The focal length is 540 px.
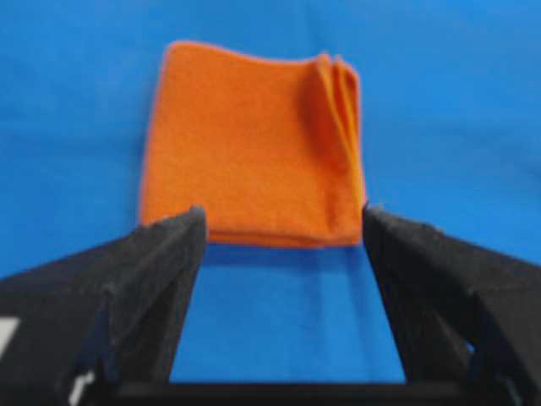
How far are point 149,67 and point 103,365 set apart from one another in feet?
1.15

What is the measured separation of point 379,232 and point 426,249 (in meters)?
0.03

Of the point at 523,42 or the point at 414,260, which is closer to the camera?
the point at 414,260

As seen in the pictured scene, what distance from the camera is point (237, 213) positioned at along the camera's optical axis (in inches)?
13.39

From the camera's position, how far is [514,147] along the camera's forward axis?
398mm

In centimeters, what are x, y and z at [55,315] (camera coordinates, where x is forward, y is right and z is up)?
(9.0, -3.5, -1.9)

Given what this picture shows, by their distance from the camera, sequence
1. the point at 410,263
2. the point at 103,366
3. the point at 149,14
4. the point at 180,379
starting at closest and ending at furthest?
1. the point at 103,366
2. the point at 410,263
3. the point at 180,379
4. the point at 149,14

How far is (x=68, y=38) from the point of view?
419 mm

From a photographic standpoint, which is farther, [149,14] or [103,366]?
[149,14]

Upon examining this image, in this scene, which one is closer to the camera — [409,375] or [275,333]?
[409,375]

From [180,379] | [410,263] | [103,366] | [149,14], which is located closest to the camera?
[103,366]

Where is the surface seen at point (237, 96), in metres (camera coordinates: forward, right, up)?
(0.390, -0.017, 0.075)

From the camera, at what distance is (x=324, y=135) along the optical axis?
37.2cm

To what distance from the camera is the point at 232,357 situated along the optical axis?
31.3cm

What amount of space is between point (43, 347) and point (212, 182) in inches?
10.43

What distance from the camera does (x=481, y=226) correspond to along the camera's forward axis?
0.36 metres

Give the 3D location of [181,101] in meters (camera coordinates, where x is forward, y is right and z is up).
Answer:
(0.383, -0.057, 0.070)

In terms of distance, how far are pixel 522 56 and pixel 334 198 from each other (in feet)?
0.74

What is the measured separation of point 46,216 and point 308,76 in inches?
8.24

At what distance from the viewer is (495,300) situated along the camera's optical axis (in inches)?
3.57

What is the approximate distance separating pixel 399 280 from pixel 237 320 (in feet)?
0.65

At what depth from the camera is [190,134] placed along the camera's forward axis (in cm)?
37.0

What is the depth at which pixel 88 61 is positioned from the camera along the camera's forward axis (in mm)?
409
